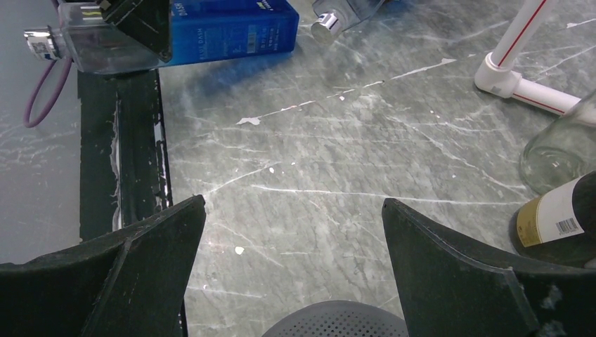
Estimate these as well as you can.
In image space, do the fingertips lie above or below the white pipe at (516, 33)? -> In the frame, the fingertips are below the white pipe at (516, 33).
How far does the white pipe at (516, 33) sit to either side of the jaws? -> Roughly 23 cm to the right for the white pipe at (516, 33).
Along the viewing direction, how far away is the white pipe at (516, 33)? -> It's about 32 cm away.
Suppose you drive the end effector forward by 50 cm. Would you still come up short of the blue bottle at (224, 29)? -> No.
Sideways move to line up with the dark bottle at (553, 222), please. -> Close to 23 cm to the right.
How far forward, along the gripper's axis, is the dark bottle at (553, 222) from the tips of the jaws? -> Approximately 5 cm.
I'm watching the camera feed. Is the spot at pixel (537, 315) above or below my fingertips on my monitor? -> In the photo, the spot at pixel (537, 315) is below the fingertips.
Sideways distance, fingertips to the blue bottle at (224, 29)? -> Best guess: 10 cm to the left.
